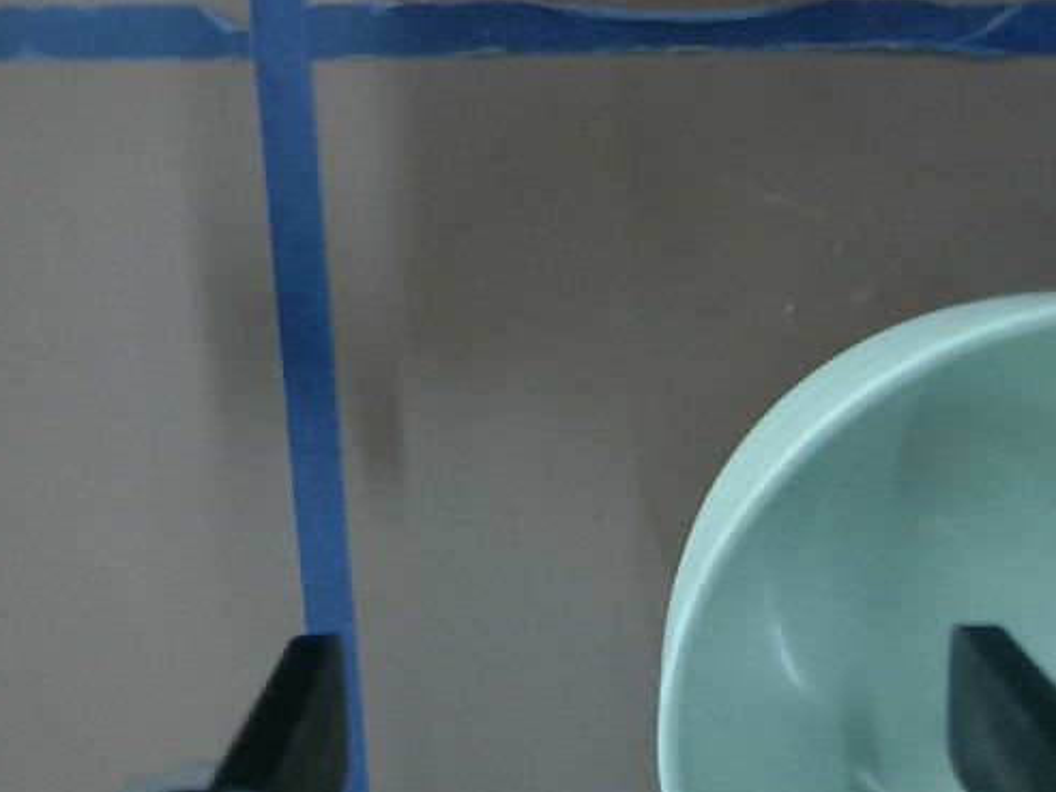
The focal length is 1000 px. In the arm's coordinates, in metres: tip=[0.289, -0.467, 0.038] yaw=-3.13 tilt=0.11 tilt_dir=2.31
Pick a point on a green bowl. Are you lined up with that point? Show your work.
Green bowl: pixel (1022, 462)
Going straight down, the gripper lands at: (611, 541)
Gap right in the picture ~ 0.079 m
Gap up in the picture ~ 0.016 m
Picture right, in the arm's axes = (cos(yaw), sin(yaw)) = (cos(-3.13), sin(-3.13)) = (-1.000, -0.012)
Picture up, in the arm's axes = (-sin(yaw), cos(yaw)) = (0.012, -1.000)
Move = gap right * picture right + gap up * picture up = 0.079 * (-1.000, -0.012) + 0.016 * (0.012, -1.000) = (-0.079, -0.017) m
Target = tip + move = (0.289, -0.467) + (-0.079, -0.017) = (0.210, -0.484) m
Distance to move = sqrt((-0.079)**2 + (-0.017)**2) = 0.081 m
Lined up (within 0.02 m)? 0.081 >= 0.02, so no
